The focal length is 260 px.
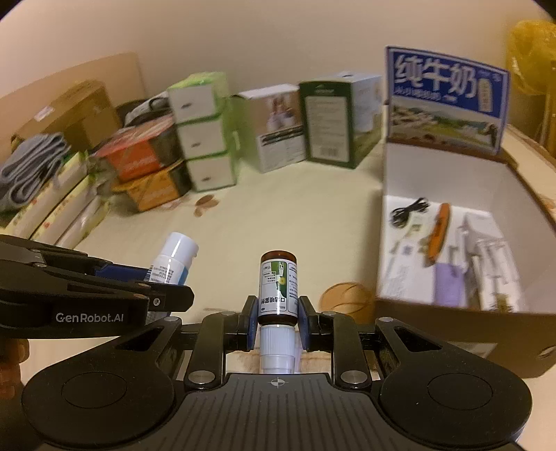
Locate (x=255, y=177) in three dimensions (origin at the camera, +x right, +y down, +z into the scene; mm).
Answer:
(-49, -145, 585)

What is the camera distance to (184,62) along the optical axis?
41.46 inches

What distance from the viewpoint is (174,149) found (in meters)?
0.508

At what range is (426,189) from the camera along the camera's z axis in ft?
1.362

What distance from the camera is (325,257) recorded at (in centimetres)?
36.0

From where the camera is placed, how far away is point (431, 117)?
358 mm

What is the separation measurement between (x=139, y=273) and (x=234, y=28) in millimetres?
1259

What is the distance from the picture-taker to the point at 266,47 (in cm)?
95.5

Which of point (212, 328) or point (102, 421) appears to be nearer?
point (102, 421)

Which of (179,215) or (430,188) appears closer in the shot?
(430,188)

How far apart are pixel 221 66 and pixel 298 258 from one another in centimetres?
115.7

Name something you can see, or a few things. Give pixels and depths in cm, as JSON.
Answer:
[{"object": "blue milk carton panel", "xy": [448, 101], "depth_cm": 32.2}]

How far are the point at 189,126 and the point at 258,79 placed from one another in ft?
2.678

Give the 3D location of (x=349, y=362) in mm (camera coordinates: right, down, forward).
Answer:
(20, 34, 65)

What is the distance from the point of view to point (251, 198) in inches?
20.24

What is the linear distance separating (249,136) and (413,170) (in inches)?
14.31

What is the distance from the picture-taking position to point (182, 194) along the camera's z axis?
1.875ft

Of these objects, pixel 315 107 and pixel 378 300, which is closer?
pixel 378 300
